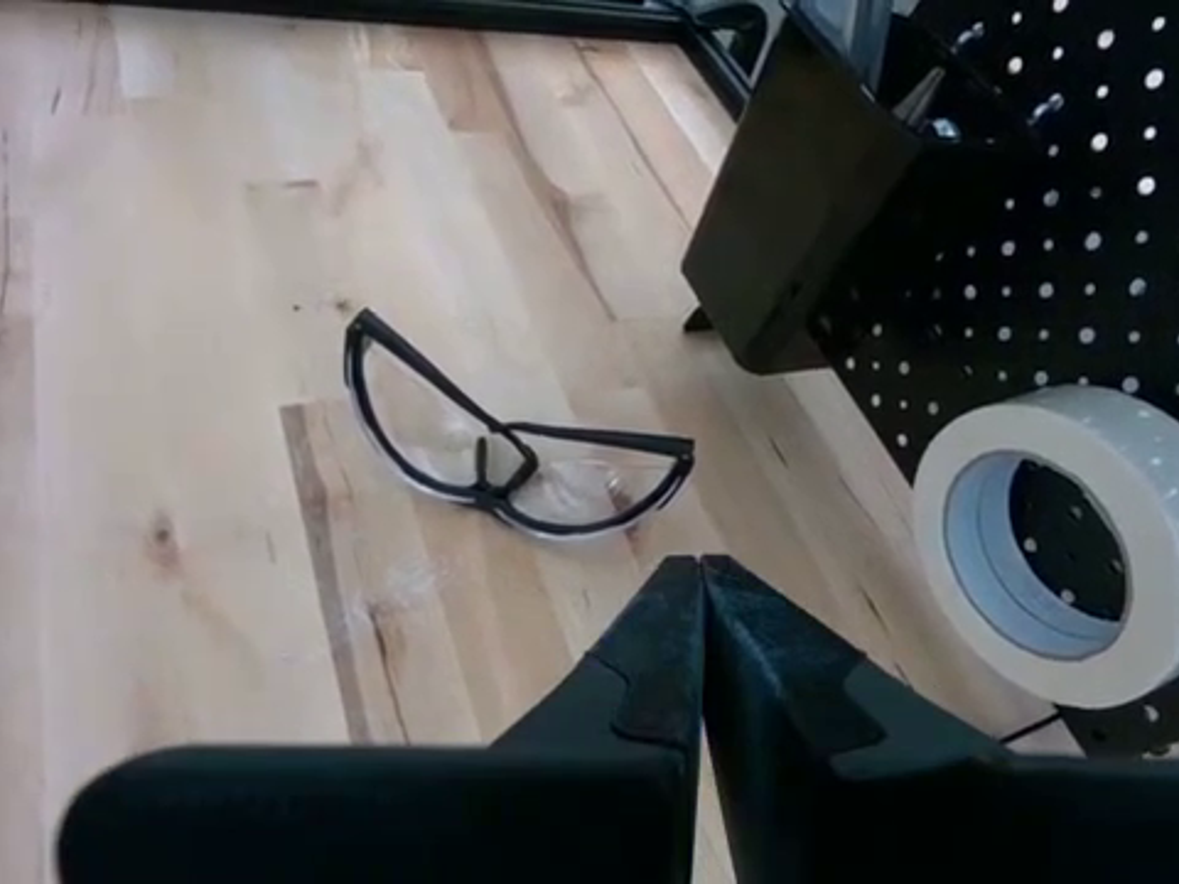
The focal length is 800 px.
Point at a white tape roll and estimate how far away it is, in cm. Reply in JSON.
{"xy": [1086, 661], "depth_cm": 28.1}
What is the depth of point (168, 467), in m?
0.32
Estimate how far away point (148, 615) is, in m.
0.28
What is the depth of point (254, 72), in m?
0.48
